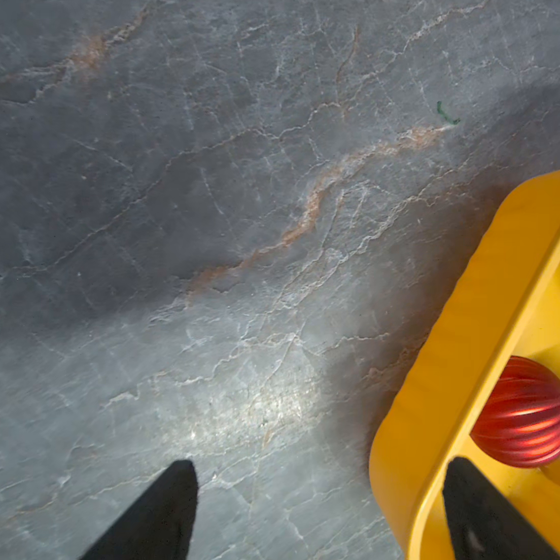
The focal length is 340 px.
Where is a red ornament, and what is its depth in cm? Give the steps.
Location: (523, 428)
Edge pixels: (506, 463), (554, 374)
Apparent span = √((554 - 506)² + (463 - 374)²) = 101 px
Actual span ≈ 5.3 cm
Distance from the camera = focal length · actual span / apparent span = 340 · 5.3 / 101 = 17.8 cm
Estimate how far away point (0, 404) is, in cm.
14.8
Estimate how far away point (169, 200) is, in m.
0.16
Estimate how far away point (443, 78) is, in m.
0.20
